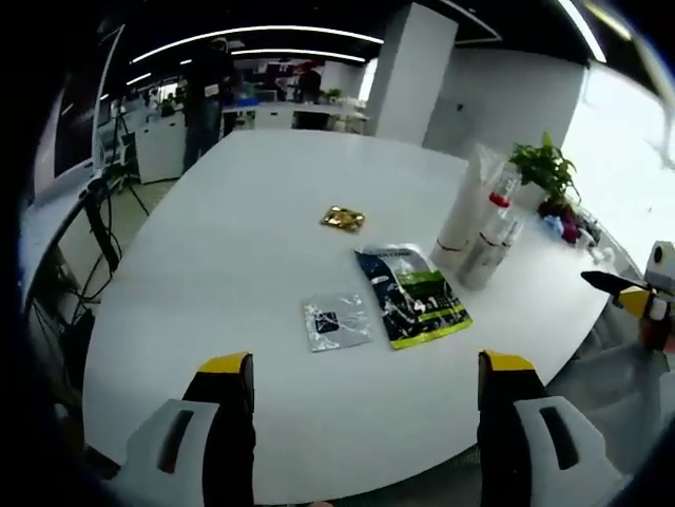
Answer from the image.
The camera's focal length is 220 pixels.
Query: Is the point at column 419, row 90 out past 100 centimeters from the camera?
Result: Yes.
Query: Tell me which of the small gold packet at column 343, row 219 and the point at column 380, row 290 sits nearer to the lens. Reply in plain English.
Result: That would be the point at column 380, row 290.
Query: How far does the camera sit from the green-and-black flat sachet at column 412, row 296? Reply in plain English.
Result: Maybe 26.6 centimeters.
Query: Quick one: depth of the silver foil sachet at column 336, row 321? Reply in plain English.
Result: Estimated at 22.3 centimeters.
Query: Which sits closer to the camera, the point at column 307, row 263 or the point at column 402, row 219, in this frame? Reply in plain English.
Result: It looks like the point at column 307, row 263 is nearer.
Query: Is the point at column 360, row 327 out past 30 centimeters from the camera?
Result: No.
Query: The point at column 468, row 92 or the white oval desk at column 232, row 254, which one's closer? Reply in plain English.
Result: Pretty sure it's the white oval desk at column 232, row 254.
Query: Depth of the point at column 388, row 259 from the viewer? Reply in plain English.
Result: Maybe 30.7 centimeters.
